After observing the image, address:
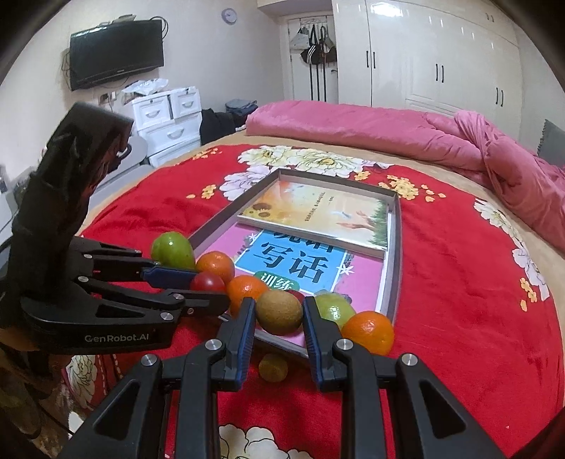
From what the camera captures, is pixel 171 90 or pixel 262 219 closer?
pixel 262 219

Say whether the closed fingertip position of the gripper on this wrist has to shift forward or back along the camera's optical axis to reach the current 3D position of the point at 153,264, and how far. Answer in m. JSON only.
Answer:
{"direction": "forward", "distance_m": 0.026}

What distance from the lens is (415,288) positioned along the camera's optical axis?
0.648ft

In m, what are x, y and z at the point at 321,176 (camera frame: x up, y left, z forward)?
(0.125, -0.073, 0.366)

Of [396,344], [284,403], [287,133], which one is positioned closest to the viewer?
[284,403]

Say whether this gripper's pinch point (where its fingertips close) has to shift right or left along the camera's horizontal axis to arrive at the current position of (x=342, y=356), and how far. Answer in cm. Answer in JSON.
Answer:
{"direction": "right", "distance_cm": 2.2}

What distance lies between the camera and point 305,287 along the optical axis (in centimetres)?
21.4

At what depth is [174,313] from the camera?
10.7cm

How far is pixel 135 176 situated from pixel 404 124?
1.352m

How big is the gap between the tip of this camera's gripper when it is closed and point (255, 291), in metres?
0.045

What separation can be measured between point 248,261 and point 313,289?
0.082 metres

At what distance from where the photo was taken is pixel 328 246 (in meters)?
0.259

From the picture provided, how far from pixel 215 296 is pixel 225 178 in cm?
32.6

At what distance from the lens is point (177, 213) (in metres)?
0.338

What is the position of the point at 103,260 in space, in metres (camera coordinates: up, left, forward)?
(-0.010, 0.130, 0.121)

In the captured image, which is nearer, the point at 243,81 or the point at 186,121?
the point at 186,121

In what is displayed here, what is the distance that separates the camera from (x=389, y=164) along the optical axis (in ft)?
1.423

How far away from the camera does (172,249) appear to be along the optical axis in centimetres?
17.7

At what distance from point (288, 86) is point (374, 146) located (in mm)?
3031

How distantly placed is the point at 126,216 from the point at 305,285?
1.171ft

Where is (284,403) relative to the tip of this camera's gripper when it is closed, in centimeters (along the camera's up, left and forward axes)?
(-8.1, -0.2, 0.3)

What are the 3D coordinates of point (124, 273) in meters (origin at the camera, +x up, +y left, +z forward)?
(-0.021, 0.124, 0.139)

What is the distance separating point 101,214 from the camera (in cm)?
35.2

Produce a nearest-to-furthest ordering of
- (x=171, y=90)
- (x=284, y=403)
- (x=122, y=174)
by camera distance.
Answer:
(x=284, y=403)
(x=122, y=174)
(x=171, y=90)

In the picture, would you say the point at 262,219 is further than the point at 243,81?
No

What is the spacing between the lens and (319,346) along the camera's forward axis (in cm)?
7.6

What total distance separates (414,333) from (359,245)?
12.0cm
